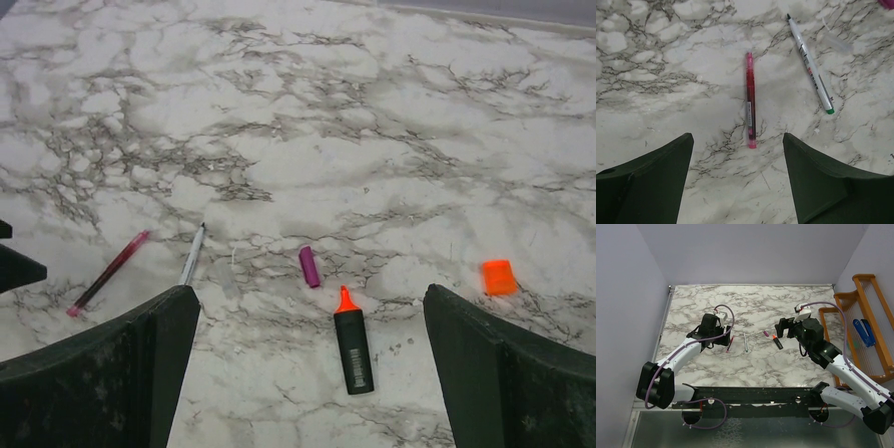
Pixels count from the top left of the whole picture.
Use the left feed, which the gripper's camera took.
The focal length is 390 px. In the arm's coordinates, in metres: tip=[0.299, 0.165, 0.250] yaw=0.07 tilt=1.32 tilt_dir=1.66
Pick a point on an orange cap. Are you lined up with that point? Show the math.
Orange cap: pixel (498, 276)
Where the gripper would land if lowered vertically: (343, 374)
Offset right in the image ~ 0.149 m
Offset up in the image ~ 0.083 m
Image right, in the arm's axes = (cos(yaw), sin(yaw)) = (cos(0.07), sin(0.07)) = (0.998, 0.070)
Image up, in the arm's axes = (-sin(yaw), cos(yaw)) = (-0.070, 0.998)
Move = offset right * image right + offset up * image up = 0.149 * (0.998, 0.070) + 0.083 * (-0.070, 0.998) = (0.143, 0.093) m
Target = tip + move = (0.299, 0.165) + (0.143, 0.093) = (0.442, 0.258) m
Length of the move = sqrt(0.143**2 + 0.093**2) = 0.171 m
Lined up (within 0.02 m)? 0.171 >= 0.02, so no
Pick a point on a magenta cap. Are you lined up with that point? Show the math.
Magenta cap: pixel (310, 266)
Where the gripper would land if lowered vertically: (343, 374)
Offset right in the image ~ -0.030 m
Offset up in the image ~ 0.103 m
Image right, in the arm's axes = (cos(yaw), sin(yaw)) = (cos(0.07), sin(0.07)) = (0.998, 0.070)
Image up, in the arm's axes = (-sin(yaw), cos(yaw)) = (-0.070, 0.998)
Move = offset right * image right + offset up * image up = -0.030 * (0.998, 0.070) + 0.103 * (-0.070, 0.998) = (-0.037, 0.101) m
Target = tip + move = (0.299, 0.165) + (-0.037, 0.101) = (0.262, 0.266) m
Length of the move = sqrt((-0.037)**2 + 0.101**2) = 0.108 m
Lined up (within 0.02 m)? 0.108 >= 0.02, so no
